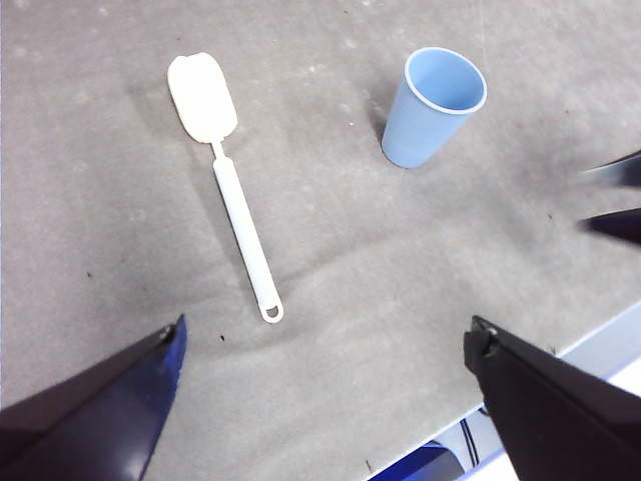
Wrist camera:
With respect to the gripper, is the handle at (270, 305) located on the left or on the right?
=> left
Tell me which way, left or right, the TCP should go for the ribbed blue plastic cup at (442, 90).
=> right
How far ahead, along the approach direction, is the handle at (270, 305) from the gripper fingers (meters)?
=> 0.240 m
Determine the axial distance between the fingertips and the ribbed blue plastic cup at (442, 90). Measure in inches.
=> 14.2 in
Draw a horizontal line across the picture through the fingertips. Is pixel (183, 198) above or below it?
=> above
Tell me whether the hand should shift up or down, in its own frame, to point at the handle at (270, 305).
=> down
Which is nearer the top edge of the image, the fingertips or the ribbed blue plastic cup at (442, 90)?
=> the ribbed blue plastic cup at (442, 90)
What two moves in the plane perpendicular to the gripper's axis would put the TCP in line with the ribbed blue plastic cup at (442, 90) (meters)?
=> right by 0.112 m, then up by 0.053 m
